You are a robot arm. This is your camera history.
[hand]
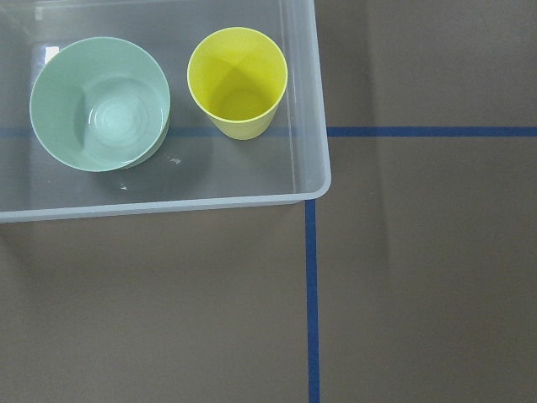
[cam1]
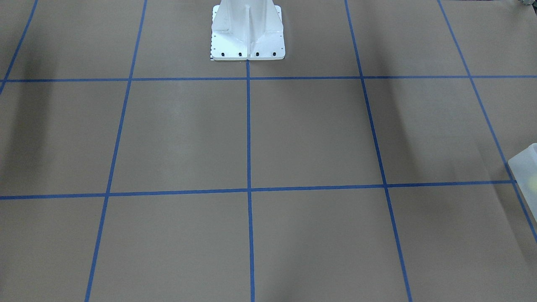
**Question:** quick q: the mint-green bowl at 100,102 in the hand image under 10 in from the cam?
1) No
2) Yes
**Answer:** 1)

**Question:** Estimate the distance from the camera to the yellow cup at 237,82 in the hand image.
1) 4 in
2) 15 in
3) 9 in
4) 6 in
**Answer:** 2)

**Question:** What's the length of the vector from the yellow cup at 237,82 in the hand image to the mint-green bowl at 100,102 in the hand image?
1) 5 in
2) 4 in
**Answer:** 1)

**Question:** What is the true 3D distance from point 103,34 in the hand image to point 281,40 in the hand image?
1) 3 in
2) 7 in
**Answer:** 2)

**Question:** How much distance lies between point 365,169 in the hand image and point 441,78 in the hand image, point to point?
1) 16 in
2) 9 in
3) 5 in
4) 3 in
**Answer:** 3)

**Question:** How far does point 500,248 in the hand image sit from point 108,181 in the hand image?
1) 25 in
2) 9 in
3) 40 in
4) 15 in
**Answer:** 4)

